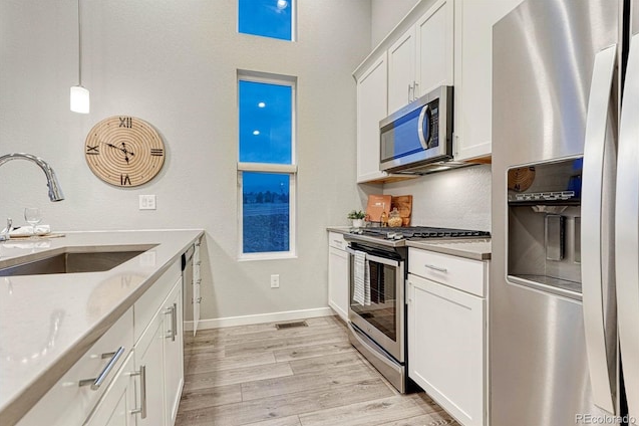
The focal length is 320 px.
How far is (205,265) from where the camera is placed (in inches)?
114

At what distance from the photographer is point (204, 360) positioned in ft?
7.54

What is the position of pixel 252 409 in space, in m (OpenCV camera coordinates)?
(-0.37, 1.08, 1.75)

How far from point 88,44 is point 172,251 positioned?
2400 mm

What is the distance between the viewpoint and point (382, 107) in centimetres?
276

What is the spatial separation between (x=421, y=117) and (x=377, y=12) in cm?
194

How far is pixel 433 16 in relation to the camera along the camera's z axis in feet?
6.78

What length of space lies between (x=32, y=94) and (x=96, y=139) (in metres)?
0.57

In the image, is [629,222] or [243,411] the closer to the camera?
[629,222]

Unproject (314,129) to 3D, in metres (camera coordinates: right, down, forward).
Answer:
(-0.05, -0.85, 3.19)

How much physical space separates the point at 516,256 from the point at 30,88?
3537mm

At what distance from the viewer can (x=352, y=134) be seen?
130 inches

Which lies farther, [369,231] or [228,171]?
[228,171]

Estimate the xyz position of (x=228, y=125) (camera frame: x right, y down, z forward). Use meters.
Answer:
(-0.85, -0.82, 2.94)

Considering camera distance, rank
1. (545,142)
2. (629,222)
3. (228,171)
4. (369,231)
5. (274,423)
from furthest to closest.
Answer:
(228,171)
(369,231)
(274,423)
(545,142)
(629,222)

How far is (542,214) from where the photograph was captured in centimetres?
115

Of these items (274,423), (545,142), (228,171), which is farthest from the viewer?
(228,171)

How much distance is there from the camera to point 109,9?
8.80ft

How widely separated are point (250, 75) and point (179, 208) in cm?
145

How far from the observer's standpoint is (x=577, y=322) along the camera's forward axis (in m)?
0.94

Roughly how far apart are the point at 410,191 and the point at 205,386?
224 cm

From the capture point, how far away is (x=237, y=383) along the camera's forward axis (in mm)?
1998

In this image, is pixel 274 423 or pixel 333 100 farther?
pixel 333 100
